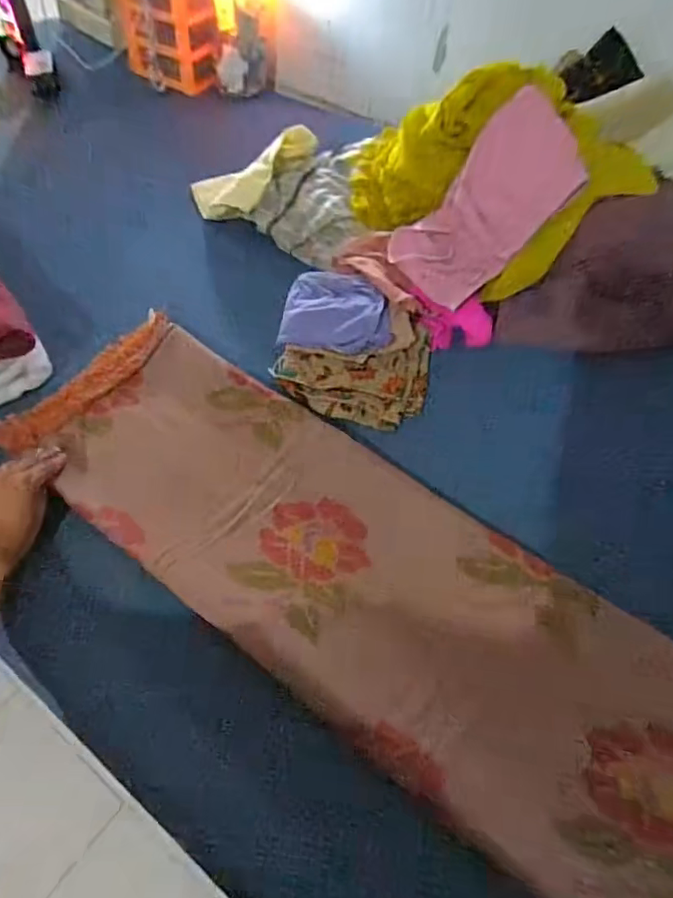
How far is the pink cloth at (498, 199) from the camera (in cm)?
59.3
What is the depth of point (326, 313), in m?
0.61
